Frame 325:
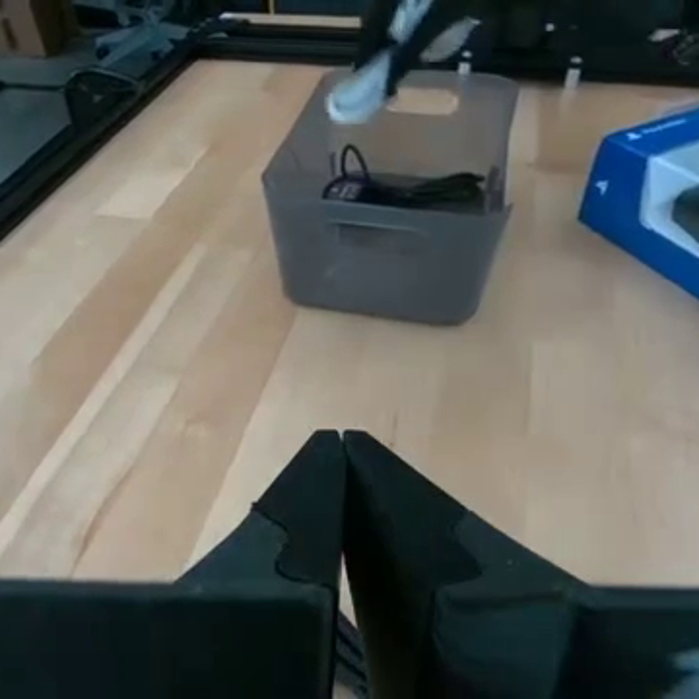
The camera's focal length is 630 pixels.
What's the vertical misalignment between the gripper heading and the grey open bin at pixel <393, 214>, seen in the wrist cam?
Up: 0.011 meters
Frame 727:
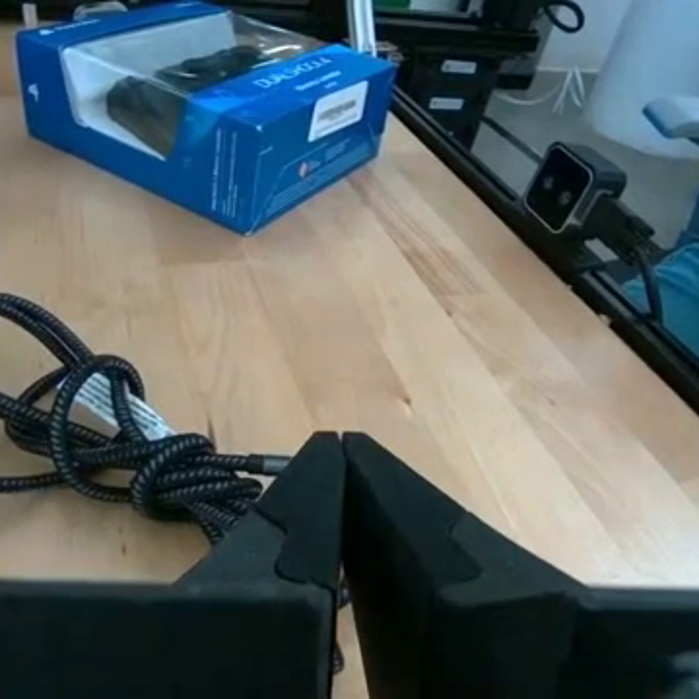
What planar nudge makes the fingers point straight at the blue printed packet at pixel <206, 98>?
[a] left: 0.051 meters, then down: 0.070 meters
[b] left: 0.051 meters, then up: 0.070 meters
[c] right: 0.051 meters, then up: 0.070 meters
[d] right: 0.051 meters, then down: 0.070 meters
b
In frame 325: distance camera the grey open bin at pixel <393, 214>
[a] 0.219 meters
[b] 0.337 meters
b
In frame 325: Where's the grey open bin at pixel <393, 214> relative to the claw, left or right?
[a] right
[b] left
a
